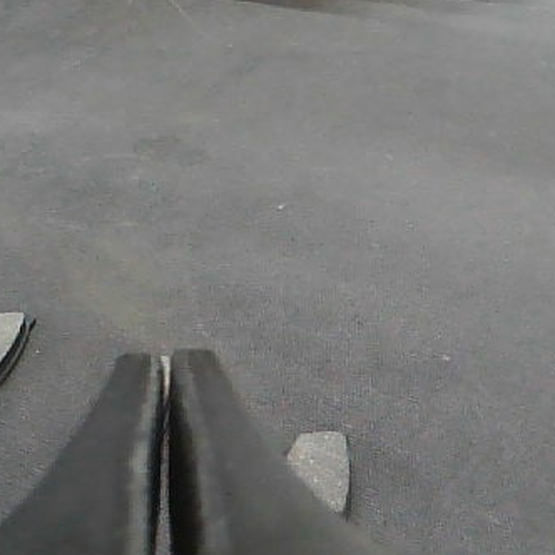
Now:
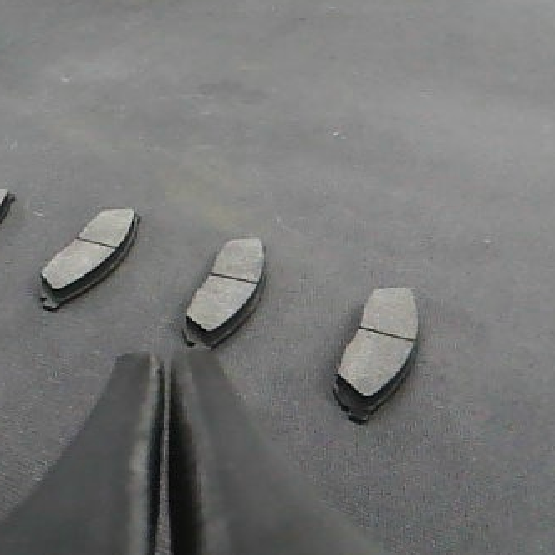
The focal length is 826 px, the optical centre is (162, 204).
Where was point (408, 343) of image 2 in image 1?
hidden
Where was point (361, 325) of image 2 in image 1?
hidden
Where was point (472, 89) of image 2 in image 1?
[443, 149]
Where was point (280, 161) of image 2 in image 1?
[211, 243]
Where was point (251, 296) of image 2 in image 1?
hidden
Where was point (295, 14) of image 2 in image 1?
[253, 52]
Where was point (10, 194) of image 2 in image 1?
out of view
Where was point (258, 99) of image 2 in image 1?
[197, 160]
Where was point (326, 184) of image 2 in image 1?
[262, 275]
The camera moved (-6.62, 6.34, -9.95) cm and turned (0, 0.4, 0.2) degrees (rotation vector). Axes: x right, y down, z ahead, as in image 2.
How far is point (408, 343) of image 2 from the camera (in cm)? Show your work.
Same point in image 1: hidden, so can't triangulate
Depth by eye ≈ 47.9 cm
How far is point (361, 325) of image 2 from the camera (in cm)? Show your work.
Same point in image 1: hidden, so can't triangulate
Depth by eye ≈ 49.4 cm
